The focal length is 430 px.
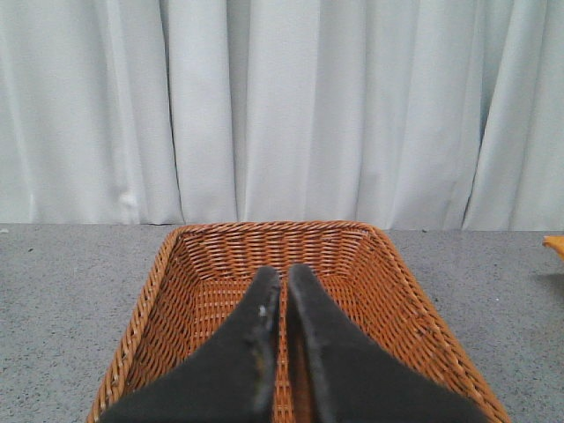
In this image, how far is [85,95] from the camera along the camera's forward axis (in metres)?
0.587

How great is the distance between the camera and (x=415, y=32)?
571 mm

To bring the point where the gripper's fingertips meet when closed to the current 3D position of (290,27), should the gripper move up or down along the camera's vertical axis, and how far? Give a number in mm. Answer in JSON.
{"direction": "up", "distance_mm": 245}

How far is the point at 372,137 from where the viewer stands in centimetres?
64.5

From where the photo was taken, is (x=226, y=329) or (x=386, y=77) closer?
(x=226, y=329)

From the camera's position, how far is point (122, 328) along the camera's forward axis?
0.430m

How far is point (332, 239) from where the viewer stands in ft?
1.666

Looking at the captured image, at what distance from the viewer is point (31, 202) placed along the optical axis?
25.30 inches

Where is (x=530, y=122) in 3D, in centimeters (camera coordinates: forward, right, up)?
(62.6, 35.3, 10.1)

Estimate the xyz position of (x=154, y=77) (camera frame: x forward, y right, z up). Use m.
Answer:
(0.574, -0.168, 0.153)

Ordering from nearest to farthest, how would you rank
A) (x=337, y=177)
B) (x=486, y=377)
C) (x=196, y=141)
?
(x=486, y=377) → (x=196, y=141) → (x=337, y=177)

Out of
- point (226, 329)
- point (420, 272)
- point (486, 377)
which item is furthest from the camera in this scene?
point (420, 272)

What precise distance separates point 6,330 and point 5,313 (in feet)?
0.104

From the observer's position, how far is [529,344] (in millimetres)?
427

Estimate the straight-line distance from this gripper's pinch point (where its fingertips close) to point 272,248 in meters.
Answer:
0.389

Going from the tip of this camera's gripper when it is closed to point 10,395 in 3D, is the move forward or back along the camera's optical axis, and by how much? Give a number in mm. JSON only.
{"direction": "forward", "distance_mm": 232}

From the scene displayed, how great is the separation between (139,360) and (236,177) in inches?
14.33

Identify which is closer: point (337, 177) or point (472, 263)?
point (472, 263)

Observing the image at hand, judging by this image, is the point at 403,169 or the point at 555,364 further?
the point at 403,169

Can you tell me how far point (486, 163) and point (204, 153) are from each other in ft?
1.325

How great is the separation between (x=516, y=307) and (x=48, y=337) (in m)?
0.486

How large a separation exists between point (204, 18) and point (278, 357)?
53.2cm

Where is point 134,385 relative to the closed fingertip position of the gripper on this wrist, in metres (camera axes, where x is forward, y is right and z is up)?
(0.175, -0.098, -0.094)

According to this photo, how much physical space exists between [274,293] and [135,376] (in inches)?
9.65

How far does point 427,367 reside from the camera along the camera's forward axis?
325mm

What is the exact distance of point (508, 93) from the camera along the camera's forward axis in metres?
0.591

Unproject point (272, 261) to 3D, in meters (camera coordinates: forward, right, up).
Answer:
(0.503, -0.011, -0.078)
